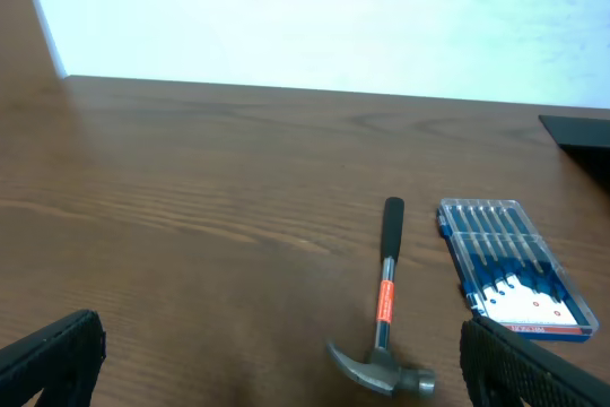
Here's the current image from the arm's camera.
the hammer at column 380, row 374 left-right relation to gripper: right
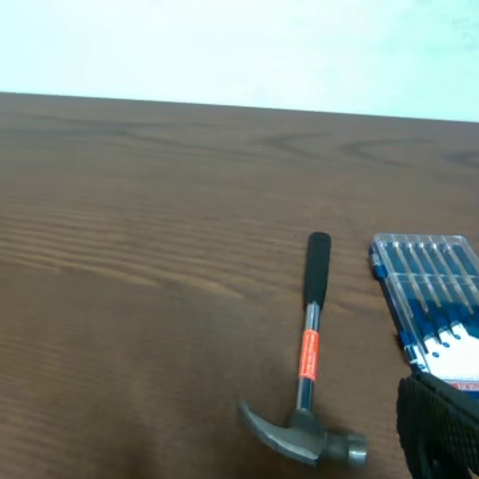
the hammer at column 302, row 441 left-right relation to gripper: right
